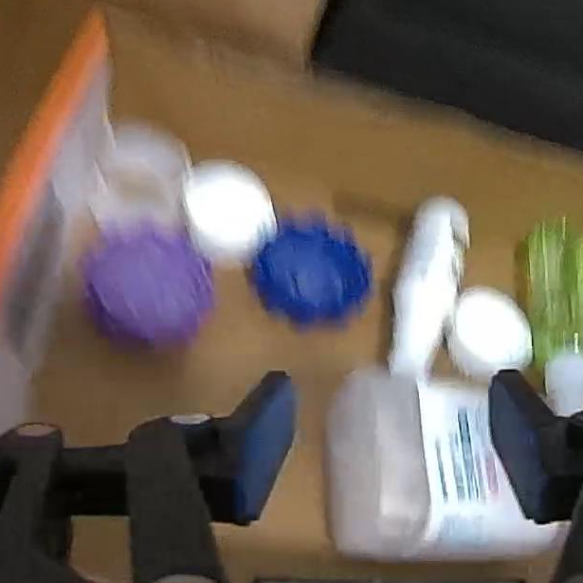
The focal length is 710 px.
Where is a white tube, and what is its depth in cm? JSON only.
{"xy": [426, 282], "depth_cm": 32.1}
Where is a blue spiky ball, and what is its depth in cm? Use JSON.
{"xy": [312, 273], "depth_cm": 30.5}
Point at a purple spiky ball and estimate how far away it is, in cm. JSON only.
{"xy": [146, 282], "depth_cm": 26.6}
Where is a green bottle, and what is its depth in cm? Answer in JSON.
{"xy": [554, 282], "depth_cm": 36.0}
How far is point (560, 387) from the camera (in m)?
0.315
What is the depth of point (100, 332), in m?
0.264
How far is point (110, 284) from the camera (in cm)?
25.8
